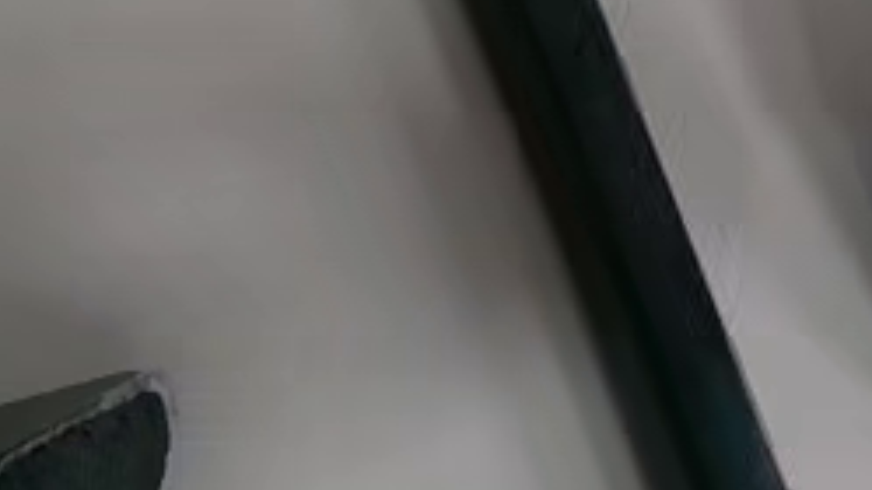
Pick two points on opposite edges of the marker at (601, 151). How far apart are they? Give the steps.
Real size ≈ 1.2 cm
Endpoints: (533, 179), (650, 133)
Size in the image = sqrt((650 - 533)^2 + (179 - 133)^2) = 126 px
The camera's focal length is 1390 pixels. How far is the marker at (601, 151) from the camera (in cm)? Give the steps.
Distance from the camera = focal length * real size / size in the image = 1390 * 1.2 / 126 = 13.2 cm
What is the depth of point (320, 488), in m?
0.118
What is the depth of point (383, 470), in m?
0.121
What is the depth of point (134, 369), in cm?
11.1
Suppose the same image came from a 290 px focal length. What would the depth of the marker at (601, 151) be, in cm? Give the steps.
Distance from the camera = focal length * real size / size in the image = 290 * 1.2 / 126 = 2.8 cm
